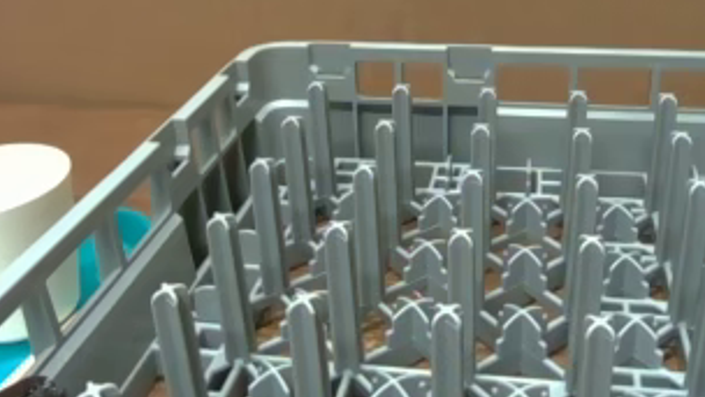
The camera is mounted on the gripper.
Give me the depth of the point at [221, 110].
~18.0 inches
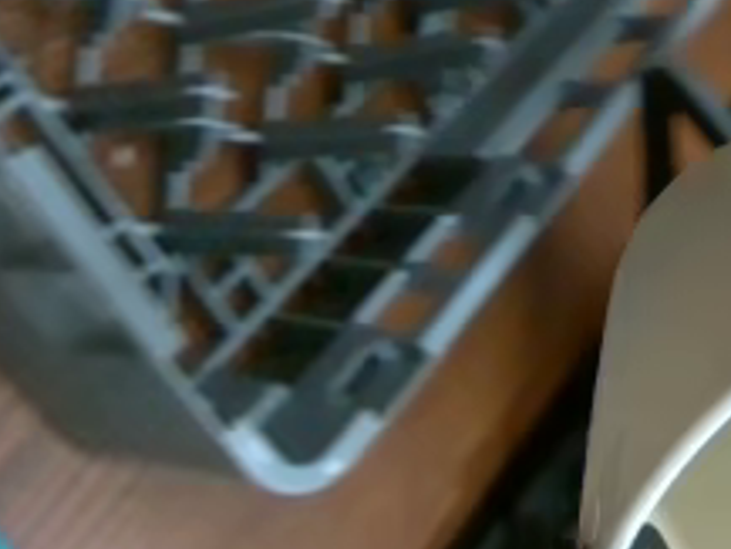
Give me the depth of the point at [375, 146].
~14.5 inches
